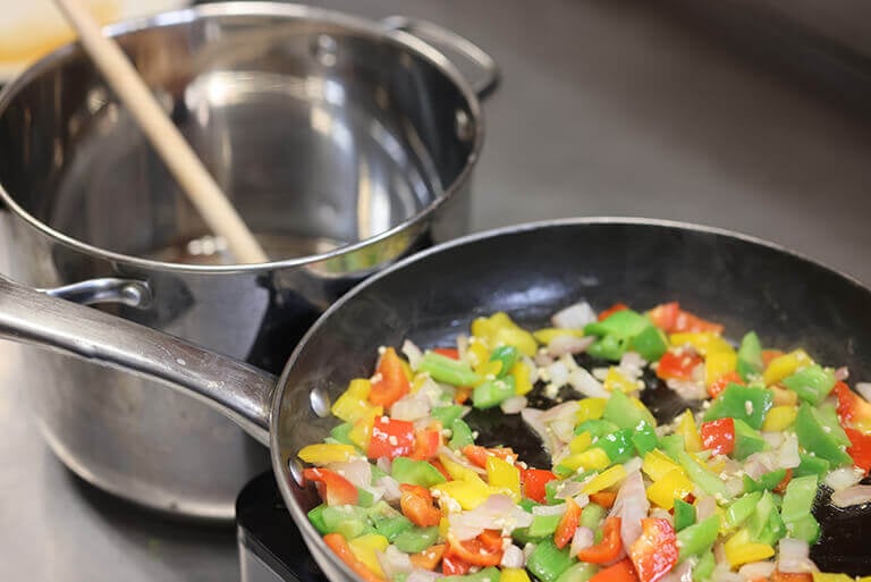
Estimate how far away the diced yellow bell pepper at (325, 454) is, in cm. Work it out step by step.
Edges: (298, 457), (357, 451)
True span ≈ 2.2 cm
Span in pixels = √((357 - 298)² + (457 - 451)²) = 59 px
Focal length ≈ 2090 px
Depth = focal length · true span / span in pixels = 2090 · 2.2 / 59 = 77.9 cm
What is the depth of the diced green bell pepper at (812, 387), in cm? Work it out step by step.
Edges: (797, 369), (828, 396)
True span ≈ 1.6 cm
Span in pixels = √((828 - 797)² + (396 - 369)²) = 41 px
Depth = focal length · true span / span in pixels = 2090 · 1.6 / 41 = 81.6 cm
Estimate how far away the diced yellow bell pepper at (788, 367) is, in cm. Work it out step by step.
Edges: (763, 378), (806, 353)
True span ≈ 2.0 cm
Span in pixels = √((806 - 763)² + (378 - 353)²) = 50 px
Depth = focal length · true span / span in pixels = 2090 · 2.0 / 50 = 83.6 cm
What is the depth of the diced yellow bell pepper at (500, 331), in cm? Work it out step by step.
Edges: (480, 317), (531, 356)
True span ≈ 2.7 cm
Span in pixels = √((531 - 480)² + (356 - 317)²) = 64 px
Depth = focal length · true span / span in pixels = 2090 · 2.7 / 64 = 88.2 cm
